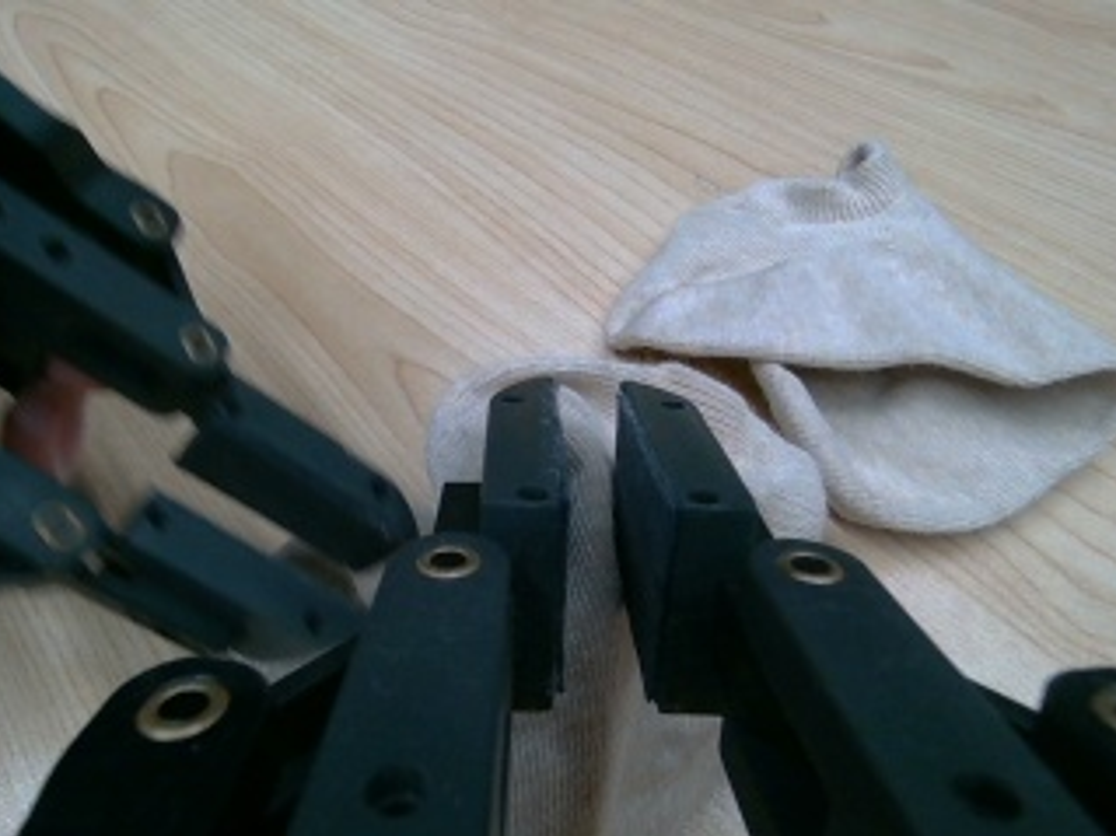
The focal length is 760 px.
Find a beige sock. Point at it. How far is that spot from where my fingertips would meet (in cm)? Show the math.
Where the fingertips would meet: at (583, 463), depth: about 11.2 cm
Beige sock: at (949, 393), depth: about 15.9 cm
Ahead = object depth - fingertip depth = 15.9 - 11.2 = 4.7 cm
Right of the fingertips: about 8.1 cm
Down from the fingertips: about -1.2 cm
Straight-line distance = sqrt(ahead^2 + right^2 + down^2) = sqrt(4.7^2 + 8.1^2 + (-1.2)^2) = 9.4 cm
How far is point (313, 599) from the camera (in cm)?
11.5
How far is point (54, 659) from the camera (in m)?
0.147
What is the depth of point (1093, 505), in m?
0.156
